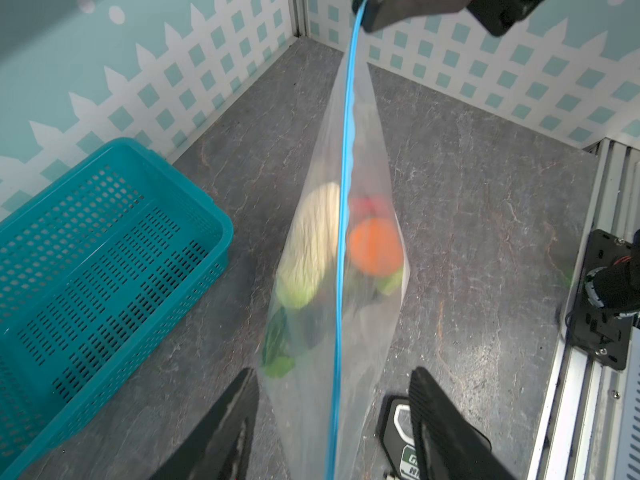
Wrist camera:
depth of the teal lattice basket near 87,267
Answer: Maybe 45.7 cm.
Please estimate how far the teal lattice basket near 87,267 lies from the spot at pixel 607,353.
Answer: I'd say 79.2 cm.
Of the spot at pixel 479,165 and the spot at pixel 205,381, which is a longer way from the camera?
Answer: Looks like the spot at pixel 479,165.
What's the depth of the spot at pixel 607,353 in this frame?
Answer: The depth is 35.9 cm.
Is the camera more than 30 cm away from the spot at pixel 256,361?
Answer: yes
